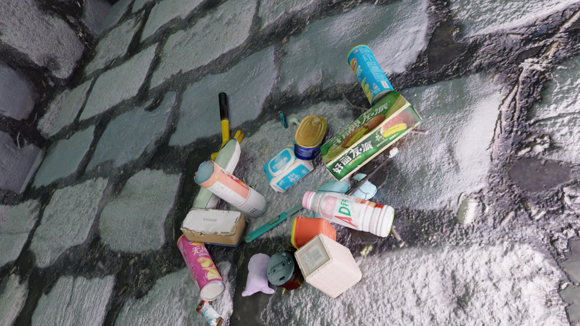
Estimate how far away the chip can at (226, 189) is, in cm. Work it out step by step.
Edges: (198, 168), (265, 210)
Actual span parallel to the image plane ~ 20.9 cm
Span in pixels = sqrt((265 - 198)**2 + (210 - 168)**2) = 79 px
Focal length ~ 420 px
Distance from the camera = focal length * actual span / span in pixels = 420 * 20.9 / 79 = 111.1 cm
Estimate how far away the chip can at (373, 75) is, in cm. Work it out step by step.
Edges: (353, 47), (382, 97)
Actual span parallel to the image plane ~ 15.3 cm
Span in pixels = sqrt((382 - 353)**2 + (97 - 47)**2) = 58 px
Distance from the camera = focal length * actual span / span in pixels = 420 * 15.3 / 58 = 110.8 cm
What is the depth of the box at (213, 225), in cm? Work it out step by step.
Edges: (182, 223), (244, 230)
Actual span parallel to the image plane ~ 17.3 cm
Span in pixels = sqrt((244 - 182)**2 + (230 - 223)**2) = 62 px
Distance from the camera = focal length * actual span / span in pixels = 420 * 17.3 / 62 = 117.2 cm
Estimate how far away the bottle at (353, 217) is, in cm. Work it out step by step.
Edges: (302, 197), (392, 223)
Actual span parallel to the image plane ~ 20.4 cm
Span in pixels = sqrt((392 - 302)**2 + (223 - 197)**2) = 94 px
Distance from the camera = focal length * actual span / span in pixels = 420 * 20.4 / 94 = 91.1 cm
